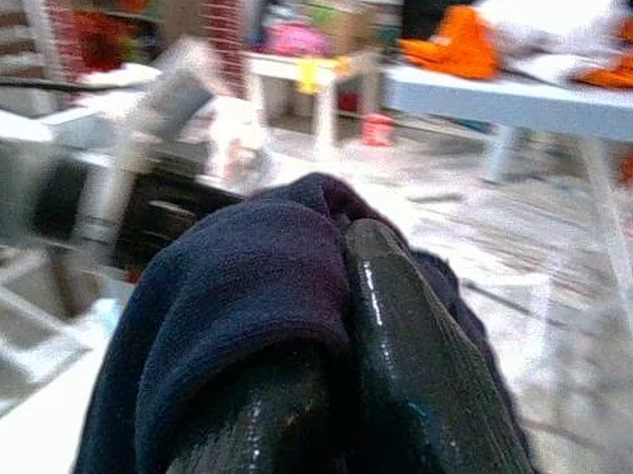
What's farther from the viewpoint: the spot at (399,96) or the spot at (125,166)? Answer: The spot at (399,96).
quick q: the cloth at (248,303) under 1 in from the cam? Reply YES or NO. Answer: NO.
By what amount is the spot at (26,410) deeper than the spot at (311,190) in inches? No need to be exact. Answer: 39 in.
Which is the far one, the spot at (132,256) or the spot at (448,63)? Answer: The spot at (448,63).
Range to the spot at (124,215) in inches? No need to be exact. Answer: 9 in.
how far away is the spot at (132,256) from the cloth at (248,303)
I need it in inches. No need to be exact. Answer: 7 in.
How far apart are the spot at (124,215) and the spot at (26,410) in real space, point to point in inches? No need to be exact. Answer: 43 in.
